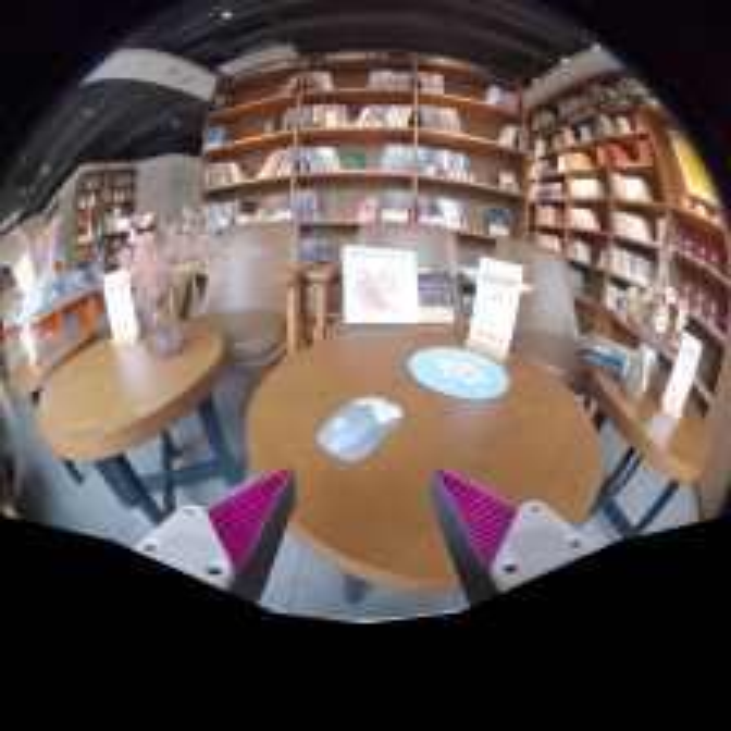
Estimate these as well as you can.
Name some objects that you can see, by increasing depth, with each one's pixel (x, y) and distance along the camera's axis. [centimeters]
round wooden side table: [373, 520], 25.5 cm
gray computer mouse: [360, 425], 33.9 cm
glass vase: [164, 337], 51.3 cm
blue round mouse pad: [455, 373], 52.9 cm
white sign stand: [497, 295], 56.8 cm
white framed picture: [380, 285], 102.2 cm
book: [435, 292], 109.7 cm
brown leather chair: [546, 324], 114.6 cm
brown leather chair: [256, 298], 118.3 cm
book: [350, 161], 177.7 cm
book: [367, 207], 197.2 cm

